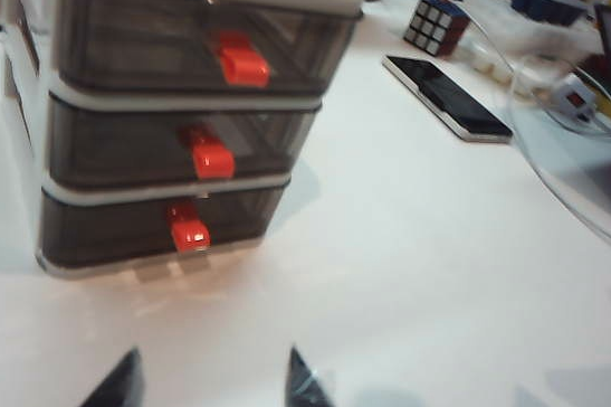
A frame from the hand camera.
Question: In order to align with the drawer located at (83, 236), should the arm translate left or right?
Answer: left

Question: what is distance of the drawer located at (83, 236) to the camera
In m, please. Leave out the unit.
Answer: 0.245

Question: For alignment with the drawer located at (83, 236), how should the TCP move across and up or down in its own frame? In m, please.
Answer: 0.080 left / 0.069 down

